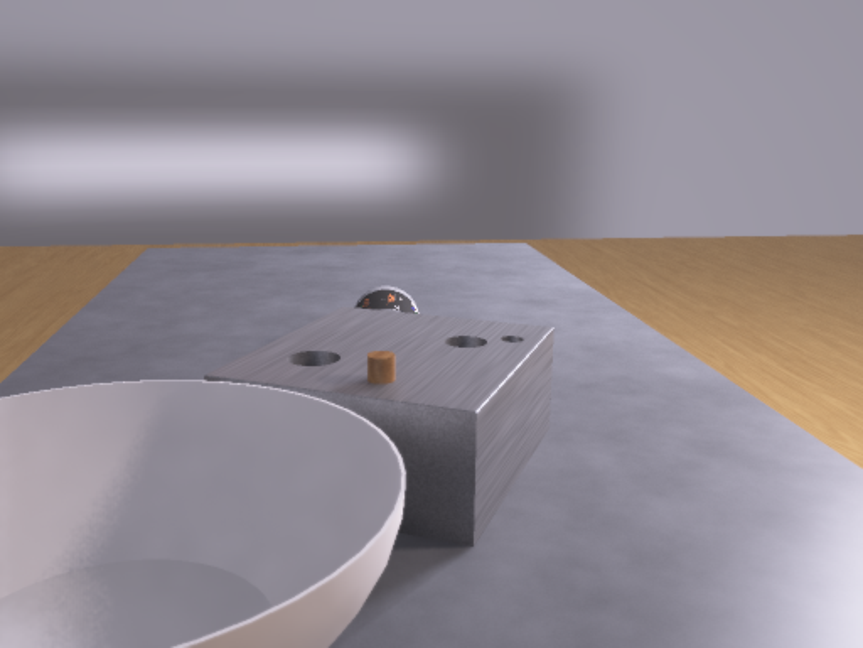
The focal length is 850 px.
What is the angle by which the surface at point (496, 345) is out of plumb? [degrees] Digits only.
89
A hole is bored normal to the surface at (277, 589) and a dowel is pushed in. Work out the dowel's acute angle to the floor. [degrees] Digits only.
53
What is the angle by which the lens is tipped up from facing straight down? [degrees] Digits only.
75
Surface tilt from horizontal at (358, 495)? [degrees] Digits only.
61
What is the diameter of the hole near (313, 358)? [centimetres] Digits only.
2.7
